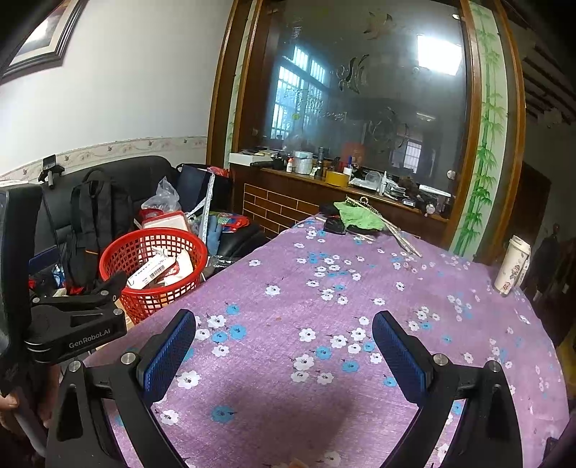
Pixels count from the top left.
> Work out how far pixel (x=143, y=99) is from the camera's viewpoint. [m]
0.965
> what depth is pixel (x=337, y=114) at
[m]
0.975
> Looking at this photo, what's the depth of pixel (x=242, y=409) (m)?
0.182
> Pixel (x=263, y=109) — depth (m)?
1.227
> Please tell me the depth of pixel (x=180, y=166) as seen from the camera. [m]
1.194
> Is pixel (x=126, y=113) less than 0.5 m away from where the picture was taken?
no
> Distance from pixel (x=180, y=166) to pixel (x=263, y=109) (m)?
0.641
> How far into the scene is pixel (x=184, y=284), counting from the camera (m)?
0.306
